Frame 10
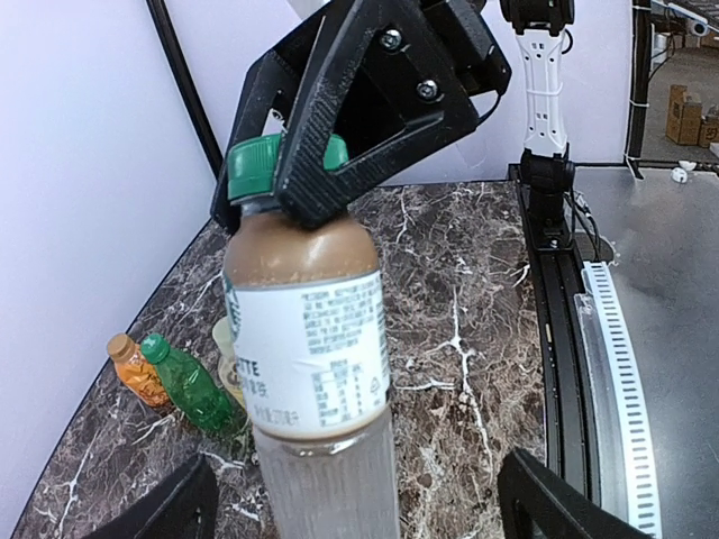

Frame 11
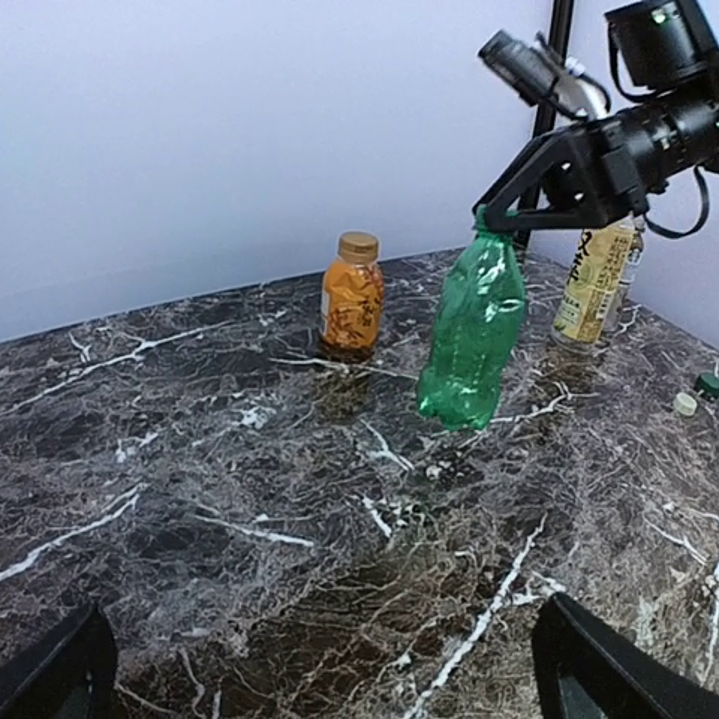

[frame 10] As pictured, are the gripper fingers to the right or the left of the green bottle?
Right.
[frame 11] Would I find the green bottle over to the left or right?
Right.
